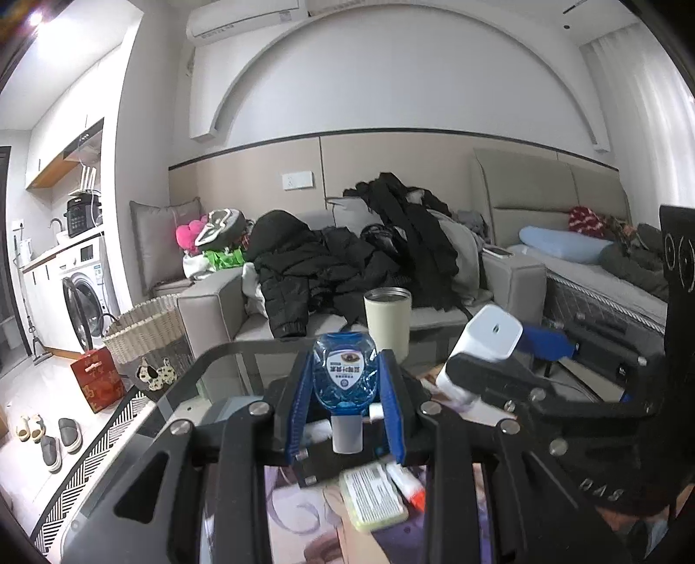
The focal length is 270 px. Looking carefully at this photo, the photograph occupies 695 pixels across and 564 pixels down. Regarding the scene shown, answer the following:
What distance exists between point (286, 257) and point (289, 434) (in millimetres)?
1055

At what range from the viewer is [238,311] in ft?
3.090

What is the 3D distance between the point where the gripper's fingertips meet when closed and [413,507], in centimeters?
21.0

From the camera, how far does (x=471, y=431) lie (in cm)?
7.0

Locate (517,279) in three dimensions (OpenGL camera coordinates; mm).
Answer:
(594, 32, -786)

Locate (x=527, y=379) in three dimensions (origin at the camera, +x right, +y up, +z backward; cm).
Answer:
(7.7, -3.8, -8.9)

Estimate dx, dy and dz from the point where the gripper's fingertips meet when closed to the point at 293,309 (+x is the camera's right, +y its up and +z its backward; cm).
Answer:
(-17.0, -3.5, -73.0)

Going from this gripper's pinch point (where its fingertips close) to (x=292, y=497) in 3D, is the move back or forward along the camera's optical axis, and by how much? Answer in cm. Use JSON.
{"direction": "forward", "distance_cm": 9.0}

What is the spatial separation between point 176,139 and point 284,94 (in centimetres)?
78.2

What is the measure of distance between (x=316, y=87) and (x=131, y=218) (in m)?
1.296

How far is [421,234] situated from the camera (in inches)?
34.66

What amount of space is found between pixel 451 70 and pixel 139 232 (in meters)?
2.120

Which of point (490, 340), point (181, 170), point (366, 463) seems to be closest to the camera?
point (490, 340)

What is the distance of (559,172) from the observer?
4.049 feet

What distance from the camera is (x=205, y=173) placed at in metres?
1.382

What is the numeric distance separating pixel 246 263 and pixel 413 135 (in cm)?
116.9

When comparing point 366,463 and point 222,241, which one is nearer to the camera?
point 366,463

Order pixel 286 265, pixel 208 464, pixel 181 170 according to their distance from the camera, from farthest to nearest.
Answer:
pixel 181 170 → pixel 286 265 → pixel 208 464

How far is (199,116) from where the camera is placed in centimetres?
122.6

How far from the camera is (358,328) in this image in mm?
845

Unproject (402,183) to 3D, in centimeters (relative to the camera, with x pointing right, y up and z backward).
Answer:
(30.8, 57.3, -134.9)

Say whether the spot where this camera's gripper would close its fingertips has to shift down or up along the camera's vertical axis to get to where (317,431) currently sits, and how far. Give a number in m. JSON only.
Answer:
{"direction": "down", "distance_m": 0.146}

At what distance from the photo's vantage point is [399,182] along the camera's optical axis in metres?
1.307

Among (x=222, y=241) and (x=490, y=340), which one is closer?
(x=490, y=340)

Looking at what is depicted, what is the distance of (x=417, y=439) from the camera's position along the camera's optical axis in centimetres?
6.9

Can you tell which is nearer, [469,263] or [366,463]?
[366,463]

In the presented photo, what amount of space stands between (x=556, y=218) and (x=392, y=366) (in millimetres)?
1831
